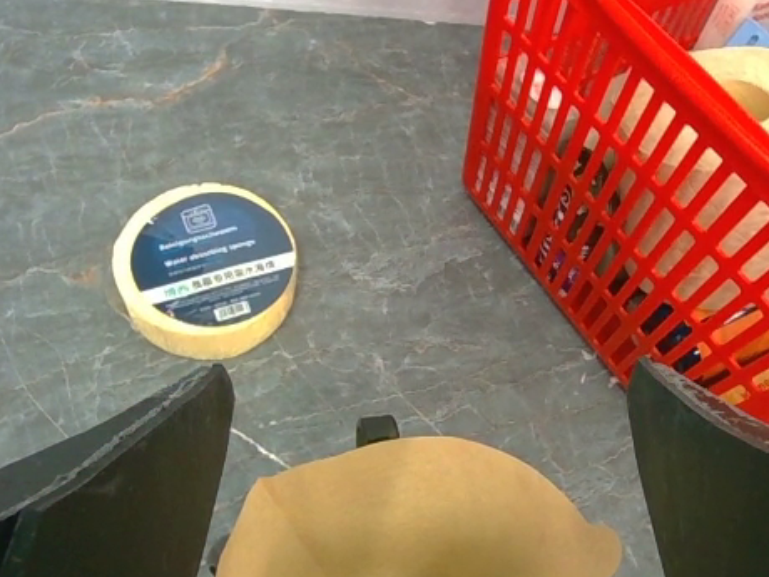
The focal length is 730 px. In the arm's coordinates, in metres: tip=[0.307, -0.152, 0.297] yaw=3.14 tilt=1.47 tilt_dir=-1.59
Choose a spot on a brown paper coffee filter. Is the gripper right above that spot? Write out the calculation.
Brown paper coffee filter: at (415, 567)
Spot straight below the gripper: (363, 535)
Offset right in the picture ≈ 0.021 m
Offset up in the picture ≈ -0.006 m
Picture right, in the arm's axes = (cos(yaw), sin(yaw)) = (cos(3.14), sin(3.14)) = (-1.000, 0.002)
Picture up, in the arm's axes = (-sin(yaw), cos(yaw)) = (-0.002, -1.000)
Move = offset right × picture right + offset up × picture up = 0.021 × (-1.000, 0.002) + (-0.006) × (-0.002, -1.000) = (-0.021, 0.006) m
New position = tip + move = (0.307, -0.152) + (-0.021, 0.006) = (0.286, -0.146) m
Length of the move = √((-0.021)² + 0.006²) = 0.022 m
Lined up (within 0.02 m)? 0.022 ≥ 0.02, so no
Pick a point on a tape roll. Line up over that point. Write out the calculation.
Tape roll: at (204, 248)
Spot straight below the gripper: (363, 535)
Offset right in the picture ≈ -0.093 m
Offset up in the picture ≈ 0.195 m
Picture right, in the arm's axes = (cos(yaw), sin(yaw)) = (cos(3.14), sin(3.14)) = (-1.000, 0.002)
Picture up, in the arm's axes = (-sin(yaw), cos(yaw)) = (-0.002, -1.000)
Move = offset right × picture right + offset up × picture up = -0.093 × (-1.000, 0.002) + 0.195 × (-0.002, -1.000) = (0.093, -0.195) m
New position = tip + move = (0.307, -0.152) + (0.093, -0.195) = (0.400, -0.347) m
Length of the move = √(0.093² + (-0.195)²) = 0.216 m
Already lined up (within 0.02 m)? 0.216 ≥ 0.02, so no
